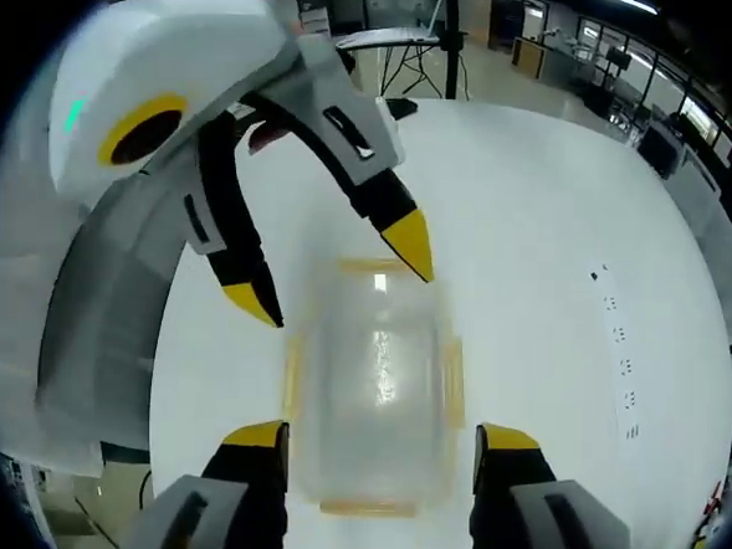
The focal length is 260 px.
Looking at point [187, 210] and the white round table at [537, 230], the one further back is the white round table at [537, 230].
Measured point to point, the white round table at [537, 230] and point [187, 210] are 365 millimetres apart.
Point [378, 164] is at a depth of 100 millimetres.
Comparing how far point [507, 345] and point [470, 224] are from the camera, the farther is point [470, 224].
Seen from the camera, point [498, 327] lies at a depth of 234 millimetres.
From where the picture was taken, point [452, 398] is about 207 millimetres away.
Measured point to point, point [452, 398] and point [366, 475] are 106 millimetres apart.
